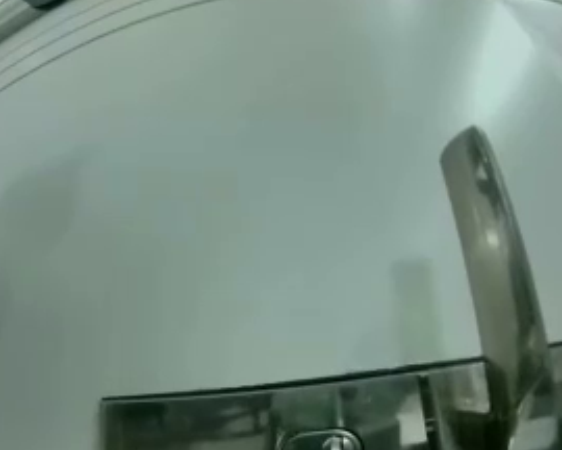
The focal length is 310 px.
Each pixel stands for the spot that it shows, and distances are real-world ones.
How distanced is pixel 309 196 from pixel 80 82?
331 mm

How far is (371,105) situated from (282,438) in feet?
0.740

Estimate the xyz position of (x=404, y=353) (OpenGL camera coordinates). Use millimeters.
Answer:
(61, -63, -138)

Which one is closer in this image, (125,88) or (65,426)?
(65,426)

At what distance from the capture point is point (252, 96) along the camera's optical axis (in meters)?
0.256

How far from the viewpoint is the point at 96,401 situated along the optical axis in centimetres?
15.7

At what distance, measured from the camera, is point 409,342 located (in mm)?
141

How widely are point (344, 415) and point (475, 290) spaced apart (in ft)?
0.268

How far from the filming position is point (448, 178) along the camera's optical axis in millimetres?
120

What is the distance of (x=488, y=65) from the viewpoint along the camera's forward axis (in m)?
0.239

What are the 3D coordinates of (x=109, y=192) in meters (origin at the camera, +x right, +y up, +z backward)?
(-0.130, 0.028, -0.236)

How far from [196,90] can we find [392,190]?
0.192 meters

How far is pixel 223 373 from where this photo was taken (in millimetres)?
152

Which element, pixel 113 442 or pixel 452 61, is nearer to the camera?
pixel 113 442

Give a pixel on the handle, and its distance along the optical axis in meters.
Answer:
(494, 290), 0.090 meters

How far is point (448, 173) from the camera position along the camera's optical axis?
4.74 inches

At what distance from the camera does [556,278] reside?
0.139m

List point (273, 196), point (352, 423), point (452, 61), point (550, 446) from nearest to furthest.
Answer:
point (550, 446) < point (352, 423) < point (273, 196) < point (452, 61)
